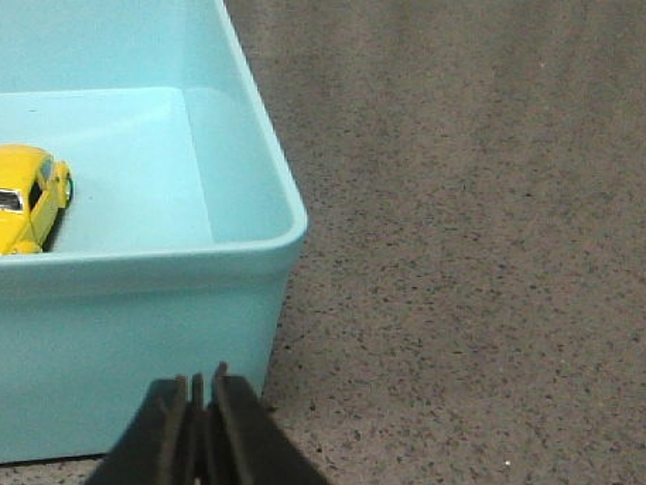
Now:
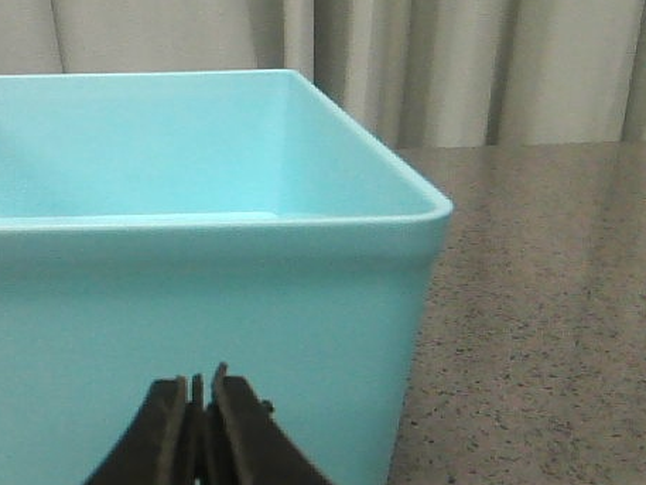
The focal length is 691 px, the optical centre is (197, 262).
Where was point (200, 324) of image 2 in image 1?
[78, 333]
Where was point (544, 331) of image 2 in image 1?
[416, 236]
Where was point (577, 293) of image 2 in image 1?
[454, 187]
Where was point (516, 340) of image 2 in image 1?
[390, 247]
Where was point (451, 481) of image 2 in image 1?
[312, 407]
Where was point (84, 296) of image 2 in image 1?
out of view
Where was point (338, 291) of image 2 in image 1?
[204, 302]
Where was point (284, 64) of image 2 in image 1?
out of view
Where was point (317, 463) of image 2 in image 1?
hidden
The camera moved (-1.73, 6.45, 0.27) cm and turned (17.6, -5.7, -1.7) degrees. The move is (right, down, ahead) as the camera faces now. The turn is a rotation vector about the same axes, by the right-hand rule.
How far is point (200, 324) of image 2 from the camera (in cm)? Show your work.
Same point in image 1: (78, 333)
Lens distortion: small
With the camera's turn undone = (78, 333) rotated by (-17.6, 5.7, 1.7) degrees = (136, 557)
Parallax in y = 557 - 324 = 233 px
Pixels from centre = 557 - 262 = 295 px
Depth = (focal length * move down - pixels from centre * move ahead) / parallax = (691 * 6.45 - 295 * 0.27) / 233 = (4456.95 - 79.65) / 233 = 4377.3 / 233 = 18.8 cm
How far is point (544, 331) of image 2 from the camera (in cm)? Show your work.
Same point in image 1: (416, 236)
Lens distortion: small
With the camera's turn undone = (416, 236) rotated by (-17.6, 5.7, 1.7) degrees = (503, 465)
Parallax in y = 465 - 331 = 134 px
Pixels from centre = 465 - 262 = 203 px
Depth = (focal length * move down - pixels from centre * move ahead) / parallax = (691 * 6.45 - 203 * 0.27) / 134 = (4456.95 - 54.81) / 134 = 4402.14 / 134 = 32.9 cm
